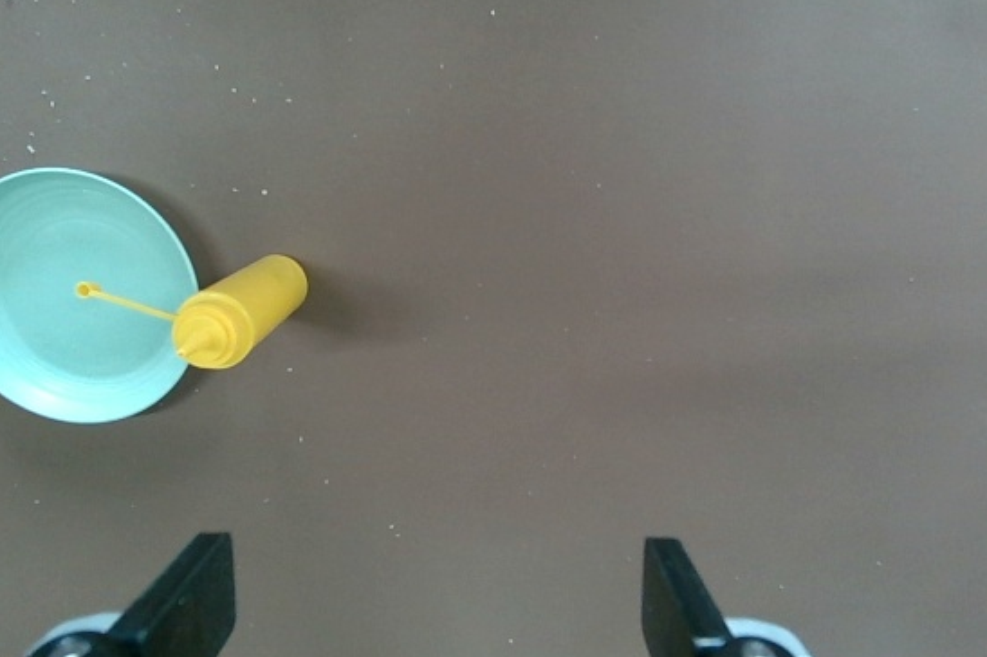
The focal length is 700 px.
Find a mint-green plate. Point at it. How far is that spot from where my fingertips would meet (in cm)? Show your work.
Where the fingertips would meet: at (445, 553), depth ≈ 16.4 cm
Mint-green plate: at (18, 296), depth ≈ 54.6 cm
Forward = object depth − fingertip depth = 54.6 − 16.4 = 38.2 cm
Right of the fingertips ≈ -36.2 cm
Down from the fingertips ≈ -6.1 cm
Straight-line distance = √(forward² + right² + down²) = √(38.2² + (-36.2)² + (-6.1)²) = 53.0 cm
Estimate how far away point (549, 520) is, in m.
0.591
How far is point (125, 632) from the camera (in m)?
0.114
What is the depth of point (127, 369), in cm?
55.8
